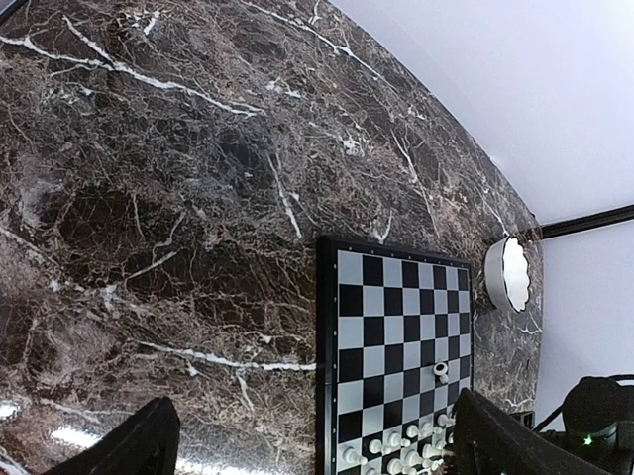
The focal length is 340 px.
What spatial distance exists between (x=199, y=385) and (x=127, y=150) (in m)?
0.199

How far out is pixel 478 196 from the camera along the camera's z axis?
1.897 ft

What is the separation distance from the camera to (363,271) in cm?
34.5

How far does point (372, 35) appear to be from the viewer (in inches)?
20.01

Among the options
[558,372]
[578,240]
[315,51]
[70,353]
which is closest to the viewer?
[70,353]

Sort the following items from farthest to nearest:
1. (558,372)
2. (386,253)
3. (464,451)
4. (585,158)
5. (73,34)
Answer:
1. (558,372)
2. (585,158)
3. (386,253)
4. (73,34)
5. (464,451)

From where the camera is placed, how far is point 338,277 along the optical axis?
32.4cm

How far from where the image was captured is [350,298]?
1.079 ft

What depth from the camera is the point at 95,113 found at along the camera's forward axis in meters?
0.233

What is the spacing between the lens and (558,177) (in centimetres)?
66.5

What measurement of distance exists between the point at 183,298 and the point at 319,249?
139 millimetres

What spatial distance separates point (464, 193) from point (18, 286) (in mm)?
608

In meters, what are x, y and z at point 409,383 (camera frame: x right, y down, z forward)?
(0.116, 0.166, 0.355)

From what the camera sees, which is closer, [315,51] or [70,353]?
[70,353]

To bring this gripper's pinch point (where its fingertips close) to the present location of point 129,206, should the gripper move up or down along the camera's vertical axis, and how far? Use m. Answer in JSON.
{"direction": "up", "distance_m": 0.079}

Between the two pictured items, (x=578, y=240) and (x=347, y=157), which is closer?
(x=347, y=157)

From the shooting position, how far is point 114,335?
216 millimetres

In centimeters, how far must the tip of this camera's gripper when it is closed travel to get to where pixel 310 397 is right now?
22.8

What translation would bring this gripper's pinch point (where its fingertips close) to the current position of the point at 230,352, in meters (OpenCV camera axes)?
(-0.067, 0.040, 0.173)

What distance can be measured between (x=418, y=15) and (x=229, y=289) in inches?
19.77

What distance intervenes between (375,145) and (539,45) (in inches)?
14.23

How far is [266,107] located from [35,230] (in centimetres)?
24.8

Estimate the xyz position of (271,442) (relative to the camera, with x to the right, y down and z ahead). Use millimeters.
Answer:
(-33, 184, 267)

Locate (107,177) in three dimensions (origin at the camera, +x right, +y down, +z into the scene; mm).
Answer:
(-158, -48, 233)

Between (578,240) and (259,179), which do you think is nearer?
(259,179)

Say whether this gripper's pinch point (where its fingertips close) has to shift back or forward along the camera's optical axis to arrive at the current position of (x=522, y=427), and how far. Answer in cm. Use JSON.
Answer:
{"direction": "back", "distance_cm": 2.9}

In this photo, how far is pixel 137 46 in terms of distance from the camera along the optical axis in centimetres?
26.1
